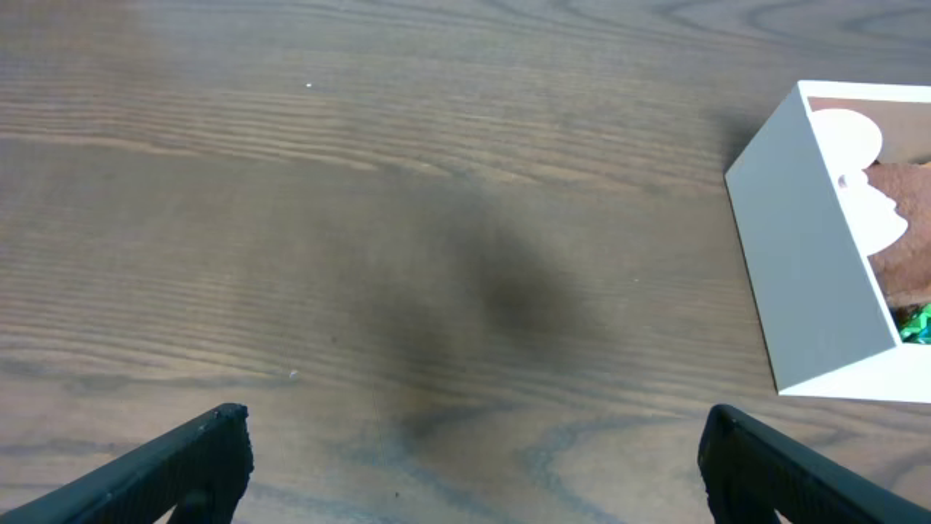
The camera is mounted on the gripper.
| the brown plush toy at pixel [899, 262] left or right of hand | right |
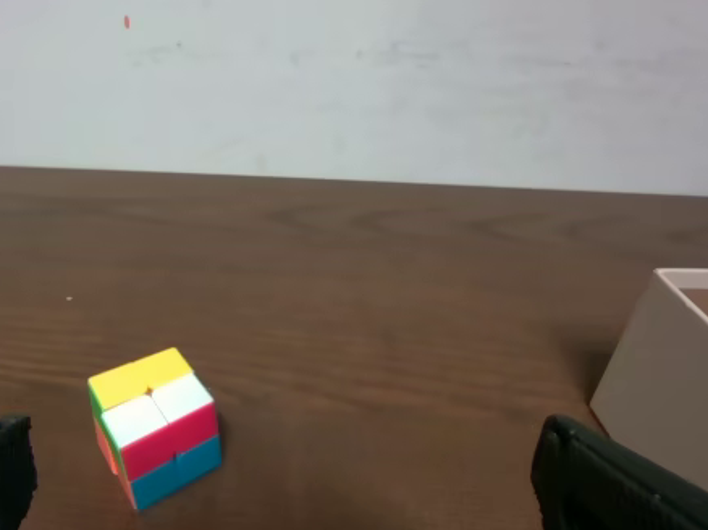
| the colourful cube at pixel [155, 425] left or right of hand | left |
